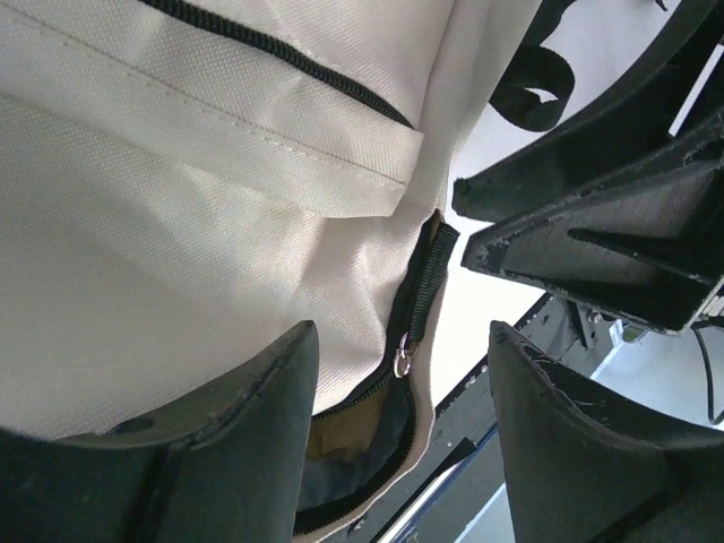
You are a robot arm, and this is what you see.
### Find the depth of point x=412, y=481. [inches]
13.4 inches

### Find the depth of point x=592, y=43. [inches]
13.0 inches

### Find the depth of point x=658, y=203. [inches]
5.9 inches

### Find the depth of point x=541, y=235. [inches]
6.3 inches

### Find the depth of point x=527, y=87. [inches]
10.6 inches

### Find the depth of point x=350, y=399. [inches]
7.9 inches

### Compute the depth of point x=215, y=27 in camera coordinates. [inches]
5.1 inches

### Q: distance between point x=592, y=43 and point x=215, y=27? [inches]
11.9 inches

